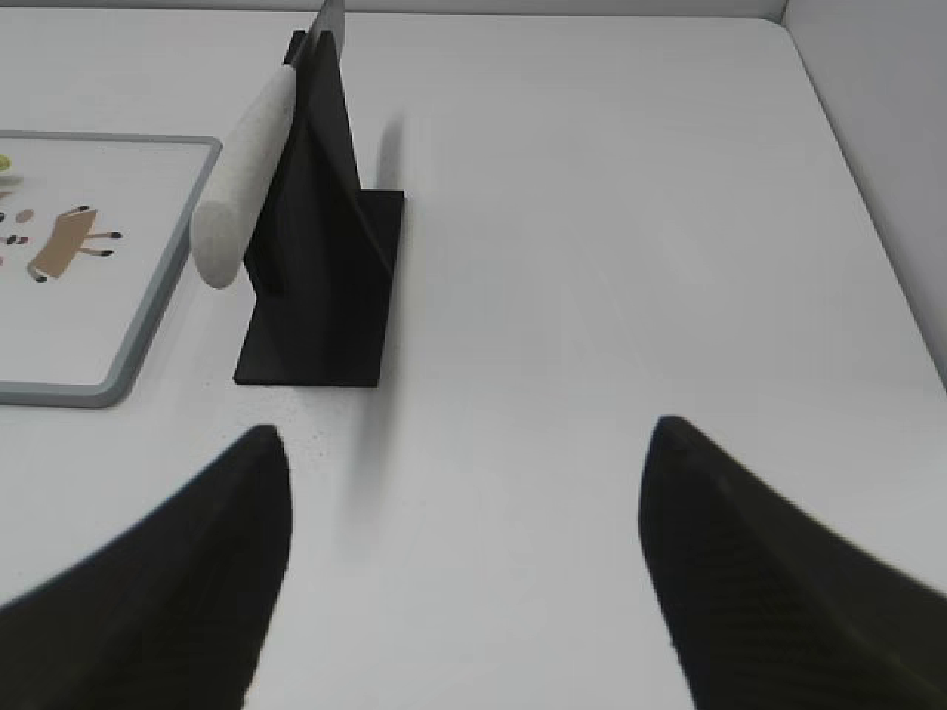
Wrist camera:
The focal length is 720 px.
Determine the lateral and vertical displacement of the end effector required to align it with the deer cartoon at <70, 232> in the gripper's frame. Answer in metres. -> Left: 0.247 m / down: 0.064 m.
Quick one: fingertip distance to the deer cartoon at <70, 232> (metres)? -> About 0.437 m.
